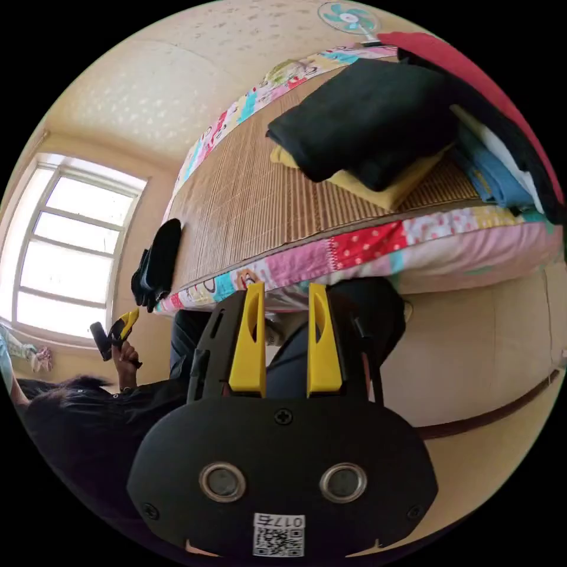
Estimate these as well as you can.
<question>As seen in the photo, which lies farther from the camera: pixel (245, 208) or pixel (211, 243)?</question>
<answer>pixel (211, 243)</answer>
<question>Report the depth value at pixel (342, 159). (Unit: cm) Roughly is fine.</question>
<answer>around 17 centimeters</answer>
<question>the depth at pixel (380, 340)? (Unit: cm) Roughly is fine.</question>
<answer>around 26 centimeters</answer>
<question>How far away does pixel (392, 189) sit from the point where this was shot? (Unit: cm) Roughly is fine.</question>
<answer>around 19 centimeters</answer>
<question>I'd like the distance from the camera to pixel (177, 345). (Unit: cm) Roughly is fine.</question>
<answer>around 65 centimeters</answer>
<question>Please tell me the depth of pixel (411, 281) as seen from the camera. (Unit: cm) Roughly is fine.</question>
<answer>around 30 centimeters</answer>
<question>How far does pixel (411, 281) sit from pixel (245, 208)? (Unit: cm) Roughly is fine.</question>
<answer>around 48 centimeters</answer>
